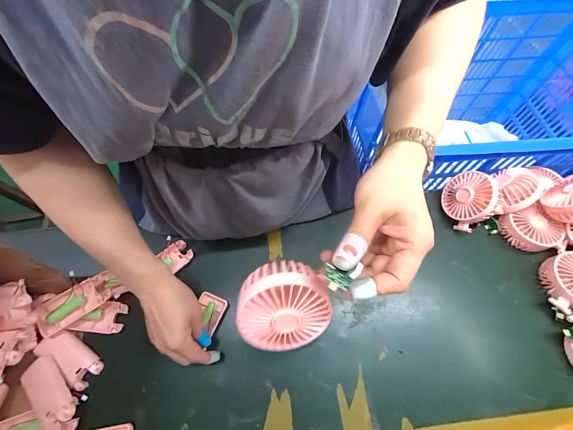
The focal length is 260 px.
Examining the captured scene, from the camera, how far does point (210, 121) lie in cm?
20.6

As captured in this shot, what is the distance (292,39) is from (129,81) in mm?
107

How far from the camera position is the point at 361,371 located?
1.271 ft

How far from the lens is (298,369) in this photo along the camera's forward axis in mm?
392

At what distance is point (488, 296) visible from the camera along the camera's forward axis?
1.433 feet

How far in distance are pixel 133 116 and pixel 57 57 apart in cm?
4.8

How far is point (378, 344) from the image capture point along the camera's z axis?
0.402m

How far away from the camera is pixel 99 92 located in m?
0.173

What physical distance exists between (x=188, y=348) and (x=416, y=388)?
0.323m

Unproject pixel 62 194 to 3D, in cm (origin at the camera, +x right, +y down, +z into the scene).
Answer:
(-23.9, -2.1, 27.9)

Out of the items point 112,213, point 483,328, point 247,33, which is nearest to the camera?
point 247,33

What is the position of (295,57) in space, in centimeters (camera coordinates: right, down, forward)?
(0.6, -10.6, 17.7)

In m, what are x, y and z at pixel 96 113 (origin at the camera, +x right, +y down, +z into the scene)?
(-0.133, -0.071, 0.183)

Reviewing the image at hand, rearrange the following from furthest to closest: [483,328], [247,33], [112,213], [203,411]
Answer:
[483,328]
[203,411]
[112,213]
[247,33]

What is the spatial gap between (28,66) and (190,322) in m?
0.293

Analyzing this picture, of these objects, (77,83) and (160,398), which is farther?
(160,398)

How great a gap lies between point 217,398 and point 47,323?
0.854ft

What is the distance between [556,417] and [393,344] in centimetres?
22.0

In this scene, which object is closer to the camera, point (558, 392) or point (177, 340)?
point (177, 340)

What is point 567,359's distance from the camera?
38.8cm

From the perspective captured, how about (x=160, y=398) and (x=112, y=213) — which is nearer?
(x=112, y=213)

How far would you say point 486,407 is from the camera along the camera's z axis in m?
0.364

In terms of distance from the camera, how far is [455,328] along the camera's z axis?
40.7 cm
